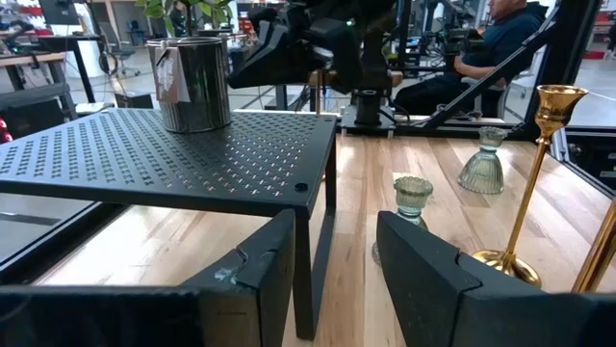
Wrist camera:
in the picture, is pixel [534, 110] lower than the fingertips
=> no
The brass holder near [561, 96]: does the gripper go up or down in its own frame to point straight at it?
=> up
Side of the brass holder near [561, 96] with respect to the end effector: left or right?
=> right
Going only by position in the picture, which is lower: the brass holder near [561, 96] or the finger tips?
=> the finger tips
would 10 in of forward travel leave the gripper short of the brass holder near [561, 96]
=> no
